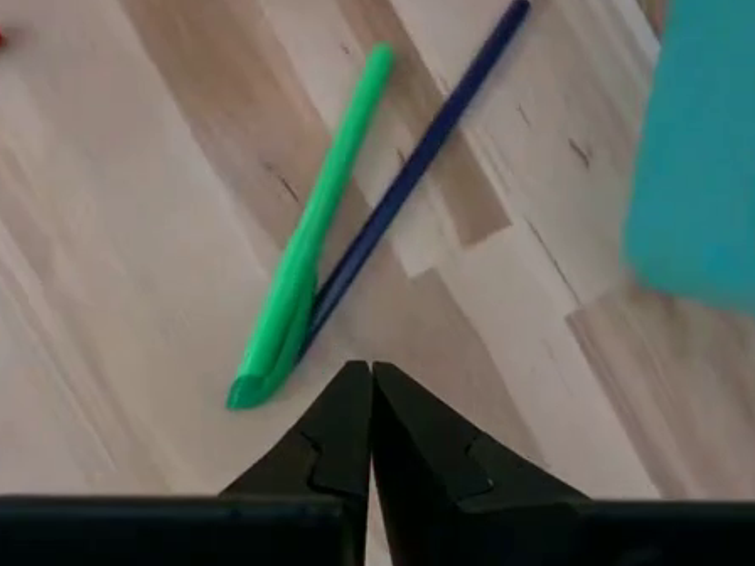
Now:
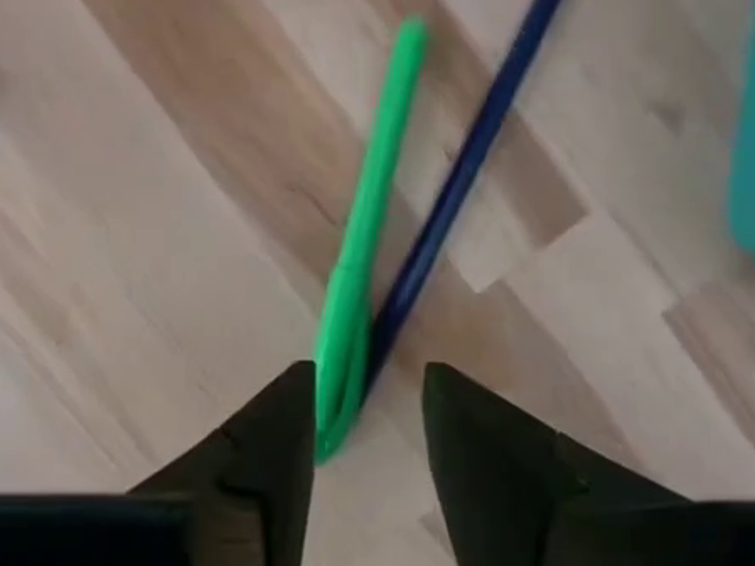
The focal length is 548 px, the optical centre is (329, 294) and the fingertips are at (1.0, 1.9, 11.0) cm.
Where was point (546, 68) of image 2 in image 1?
[488, 100]
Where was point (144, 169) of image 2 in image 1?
[140, 131]
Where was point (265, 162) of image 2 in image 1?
[246, 142]
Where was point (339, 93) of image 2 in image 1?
[316, 93]
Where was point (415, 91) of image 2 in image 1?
[378, 102]
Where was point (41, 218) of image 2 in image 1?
[41, 156]
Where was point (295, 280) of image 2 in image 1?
[257, 245]
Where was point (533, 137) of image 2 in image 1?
[471, 152]
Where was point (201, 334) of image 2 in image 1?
[168, 281]
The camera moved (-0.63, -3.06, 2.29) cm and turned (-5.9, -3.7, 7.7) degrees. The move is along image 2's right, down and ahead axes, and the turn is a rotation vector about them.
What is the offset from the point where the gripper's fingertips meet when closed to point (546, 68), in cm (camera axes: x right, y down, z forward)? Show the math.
In image 1: (488, 100)
Lens distortion: small
With the camera's turn undone = (488, 100) rotated by (5.9, 3.7, -7.7) degrees = (502, 5)
Shift in y = 5 - 68 = -63 px
Pixels from centre = 5 - 294 = -289 px
Depth = (focal length * move down - pixels from centre * move ahead) / shift = (548 * (-3.06) - (-289) * 2.29) / (-63) = (-1676.88 - (-661.81)) / (-63) = -1015.07 / (-63) = 16.1 cm
Right of the camera = (x - centre x) * depth / focal length = (546 - 329) * 16.1 / 548 = 6.4 cm
Down from the camera = (y - centre y) * depth / focal length = (68 - 294) * 16.1 / 548 = -6.6 cm
From the fingertips = (right, down, depth) - fingertips = (6.4, -6.6, 16.1) - (1.0, 1.9, 11.0) = (5.4, -8.5, 5.1) cm
Between the fingers? no
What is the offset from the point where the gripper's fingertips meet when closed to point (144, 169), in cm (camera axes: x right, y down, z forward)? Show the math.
In image 1: (140, 131)
Lens distortion: small
With the camera's turn undone = (140, 131) rotated by (5.9, 3.7, -7.7) degrees = (149, 97)
Shift in y = 97 - 169 = -72 px
Pixels from centre = 97 - 294 = -197 px
Depth = (focal length * move down - pixels from centre * move ahead) / shift = (548 * (-3.06) - (-197) * 2.29) / (-72) = (-1676.88 - (-451.13)) / (-72) = -1225.75 / (-72) = 17.0 cm
Right of the camera = (x - centre x) * depth / focal length = (144 - 329) * 17.0 / 548 = -5.7 cm
Down from the camera = (y - centre y) * depth / focal length = (169 - 294) * 17.0 / 548 = -3.9 cm
From the fingertips = (right, down, depth) - fingertips = (-5.7, -3.9, 17.0) - (1.0, 1.9, 11.0) = (-6.7, -5.8, 6.0) cm
Between the fingers? no
